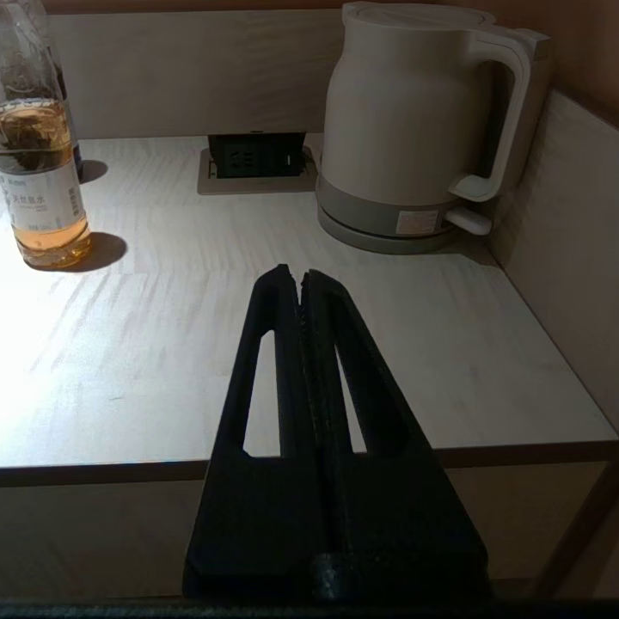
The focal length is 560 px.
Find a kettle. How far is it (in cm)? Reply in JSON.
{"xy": [407, 97], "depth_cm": 42.5}
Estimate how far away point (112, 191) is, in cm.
61.2
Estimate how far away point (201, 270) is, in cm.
48.5
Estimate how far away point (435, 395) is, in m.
0.367
